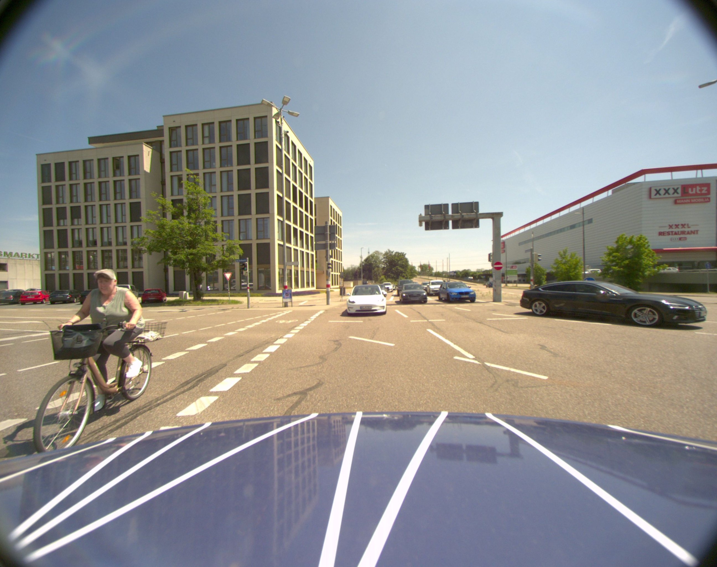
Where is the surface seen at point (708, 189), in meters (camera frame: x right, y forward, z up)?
(88.43, 63.87, 24.51)

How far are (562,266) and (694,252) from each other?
53.0 meters

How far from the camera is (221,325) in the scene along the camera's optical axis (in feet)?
35.4

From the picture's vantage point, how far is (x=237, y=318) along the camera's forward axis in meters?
13.0

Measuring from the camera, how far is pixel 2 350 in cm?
724

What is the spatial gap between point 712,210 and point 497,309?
99.4m

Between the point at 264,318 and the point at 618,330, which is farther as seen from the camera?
the point at 264,318

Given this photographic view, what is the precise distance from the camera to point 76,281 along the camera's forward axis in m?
40.3

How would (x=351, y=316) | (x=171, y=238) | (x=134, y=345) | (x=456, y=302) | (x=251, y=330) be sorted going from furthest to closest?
(x=171, y=238), (x=456, y=302), (x=351, y=316), (x=251, y=330), (x=134, y=345)

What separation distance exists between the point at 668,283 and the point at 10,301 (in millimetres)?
80366

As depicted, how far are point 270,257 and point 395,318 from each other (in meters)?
28.2

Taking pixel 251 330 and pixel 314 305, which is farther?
pixel 314 305

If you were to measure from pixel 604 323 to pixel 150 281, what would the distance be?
50.1 m

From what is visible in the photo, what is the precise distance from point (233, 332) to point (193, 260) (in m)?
18.0

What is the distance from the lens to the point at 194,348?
270 inches

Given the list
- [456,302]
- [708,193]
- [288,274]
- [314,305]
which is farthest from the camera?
[708,193]

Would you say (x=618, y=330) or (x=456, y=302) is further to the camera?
(x=456, y=302)

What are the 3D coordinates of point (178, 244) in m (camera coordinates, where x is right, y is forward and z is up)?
(-16.12, 22.39, 3.76)

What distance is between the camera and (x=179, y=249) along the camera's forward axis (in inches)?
891

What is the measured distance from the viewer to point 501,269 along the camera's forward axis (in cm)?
1627

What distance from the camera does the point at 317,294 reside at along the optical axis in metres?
37.5

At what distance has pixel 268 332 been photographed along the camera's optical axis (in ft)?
29.0

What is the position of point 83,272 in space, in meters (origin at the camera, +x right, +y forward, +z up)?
(-43.85, 39.87, 2.23)
